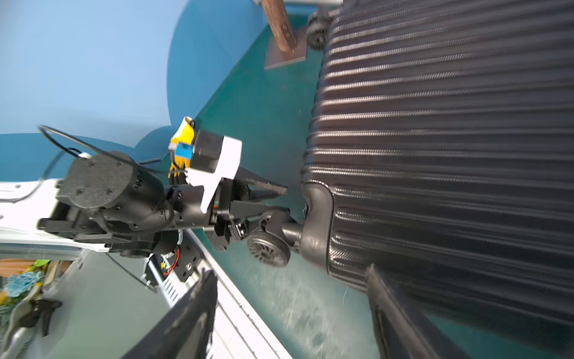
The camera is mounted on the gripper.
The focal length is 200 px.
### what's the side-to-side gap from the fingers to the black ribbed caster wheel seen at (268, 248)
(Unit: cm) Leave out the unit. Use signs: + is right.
-2.1

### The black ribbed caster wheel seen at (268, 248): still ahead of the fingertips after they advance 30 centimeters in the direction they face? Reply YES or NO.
NO

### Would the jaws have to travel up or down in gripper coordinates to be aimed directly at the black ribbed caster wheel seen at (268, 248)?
down

